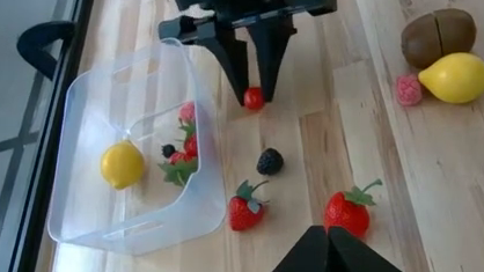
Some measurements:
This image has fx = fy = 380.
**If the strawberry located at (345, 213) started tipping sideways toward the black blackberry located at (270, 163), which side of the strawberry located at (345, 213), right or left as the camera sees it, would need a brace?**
left

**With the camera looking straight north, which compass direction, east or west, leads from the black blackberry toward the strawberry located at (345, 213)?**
east

